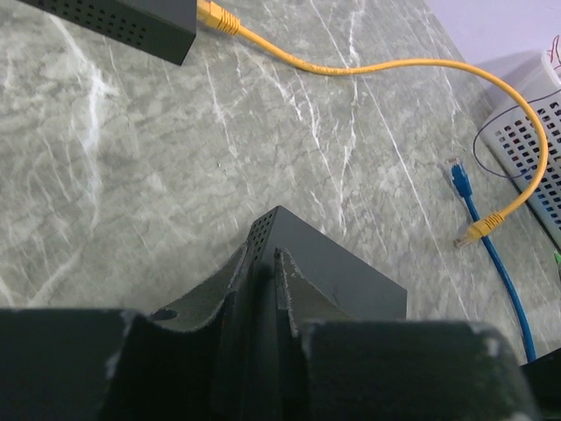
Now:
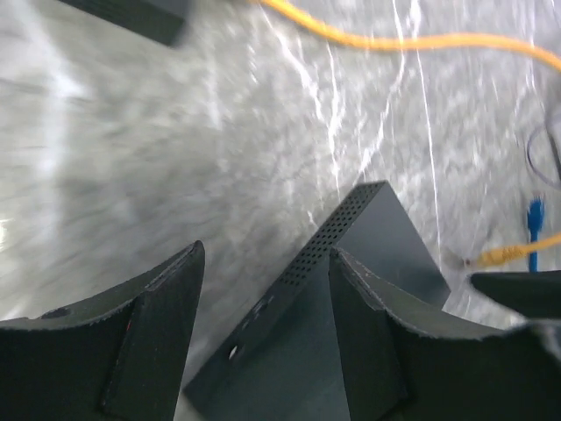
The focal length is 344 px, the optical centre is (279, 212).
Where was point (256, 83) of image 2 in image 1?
[247, 94]
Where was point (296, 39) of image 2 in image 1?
[271, 66]
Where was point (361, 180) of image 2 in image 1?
[348, 169]
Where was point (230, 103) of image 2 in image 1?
[230, 106]
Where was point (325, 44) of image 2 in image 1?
[294, 71]
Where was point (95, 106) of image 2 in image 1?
[125, 102]
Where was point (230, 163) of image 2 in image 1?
[238, 150]
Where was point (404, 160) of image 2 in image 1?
[378, 156]
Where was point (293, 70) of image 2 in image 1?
[273, 87]
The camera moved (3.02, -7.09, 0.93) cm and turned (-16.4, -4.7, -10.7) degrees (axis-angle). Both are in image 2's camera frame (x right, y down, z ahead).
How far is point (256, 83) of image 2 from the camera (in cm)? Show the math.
In image 1: (247, 94)
Lens distortion: small
Corrected for the turn = (247, 94) rotated by (16.4, 4.7, 10.7) degrees = (309, -33)
Parallax in y = -33 - 83 = -116 px
Pixels from centre = -33 - 212 = -245 px
Depth = (focal length × move down - pixels from centre × move ahead) / parallax = (344 × (-7.09) - (-245) × 0.93) / (-116) = (-2438.96 - (-227.85)) / (-116) = -2211.11 / (-116) = 19.1 cm
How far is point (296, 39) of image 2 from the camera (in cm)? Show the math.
In image 1: (271, 66)
Lens distortion: small
Corrected for the turn = (271, 66) rotated by (16.4, 4.7, 10.7) degrees = (344, -67)
Parallax in y = -67 - 39 = -106 px
Pixels from centre = -67 - 212 = -279 px
Depth = (focal length × move down - pixels from centre × move ahead) / parallax = (344 × (-7.09) - (-279) × 0.93) / (-106) = (-2438.96 - (-259.47)) / (-106) = -2179.49 / (-106) = 20.6 cm
